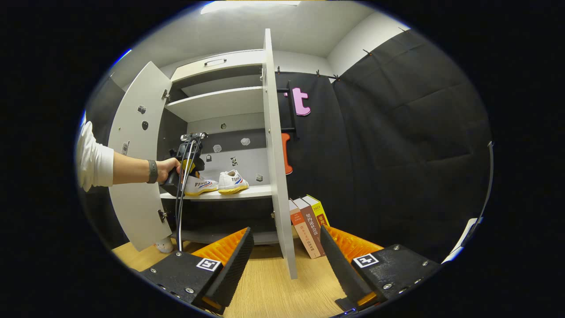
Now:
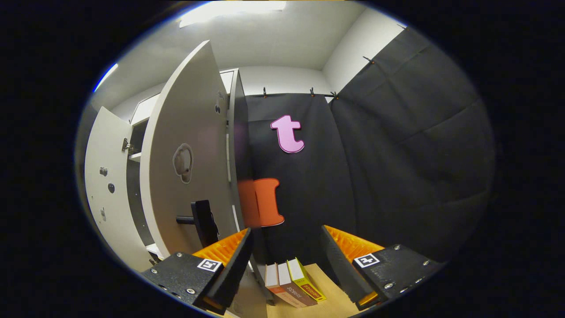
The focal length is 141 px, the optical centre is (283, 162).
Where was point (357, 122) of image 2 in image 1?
[354, 97]
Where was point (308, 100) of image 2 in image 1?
[314, 78]
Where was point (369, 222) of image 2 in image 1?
[364, 177]
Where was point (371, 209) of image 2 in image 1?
[365, 165]
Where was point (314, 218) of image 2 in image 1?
[317, 168]
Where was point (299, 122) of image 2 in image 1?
[306, 94]
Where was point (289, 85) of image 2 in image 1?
[296, 67]
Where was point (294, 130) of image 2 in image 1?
[302, 99]
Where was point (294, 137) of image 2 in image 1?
[302, 104]
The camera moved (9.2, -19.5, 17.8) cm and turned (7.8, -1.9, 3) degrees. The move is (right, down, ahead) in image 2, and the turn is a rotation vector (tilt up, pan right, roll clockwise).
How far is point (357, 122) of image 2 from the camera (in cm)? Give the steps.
Same point in image 1: (354, 97)
Lens distortion: too large to triangulate
Depth ≈ 79.2 cm
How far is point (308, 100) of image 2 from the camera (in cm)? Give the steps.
Same point in image 1: (314, 78)
Lens distortion: too large to triangulate
Depth ≈ 101.0 cm
